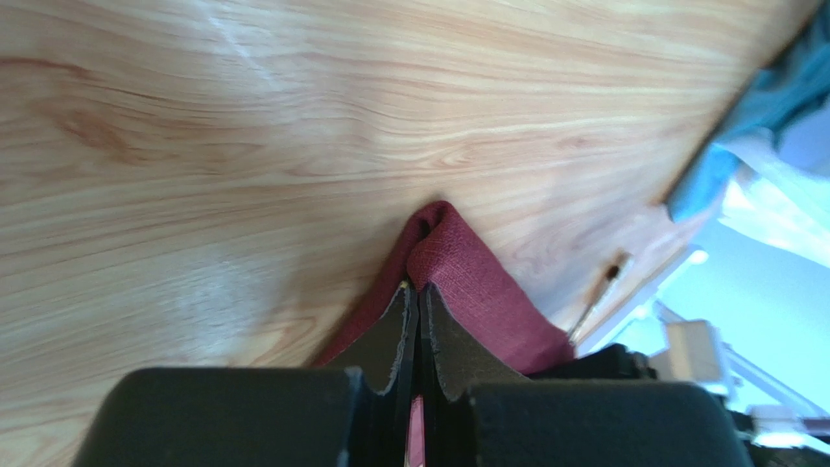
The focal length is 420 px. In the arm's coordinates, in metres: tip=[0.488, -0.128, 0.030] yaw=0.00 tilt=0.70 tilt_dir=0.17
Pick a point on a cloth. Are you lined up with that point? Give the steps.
Cloth: pixel (788, 91)
Where the gripper would land if it went straight down: (398, 271)
Gap right in the picture ≈ 0.377 m
Gap up in the picture ≈ -0.029 m, after correcting for the viewing angle (in raw pixels, the point is above the landing spot)
Picture right, in the arm's axes = (cos(yaw), sin(yaw)) = (cos(0.00), sin(0.00)) = (1.000, 0.000)
Picture up, in the arm's axes = (-sin(yaw), cos(yaw)) = (0.000, 1.000)
Move = gap right × picture right + gap up × picture up = 0.377 × (1.000, 0.000) + (-0.029) × (0.000, 1.000) = (0.377, -0.029) m
Goal = tip + move = (0.488, -0.128) + (0.377, -0.029) = (0.865, -0.157) m
Distance to move = √(0.377² + (-0.029)²) = 0.378 m
Lined up (within 0.02 m)? 0.378 ≥ 0.02, so no
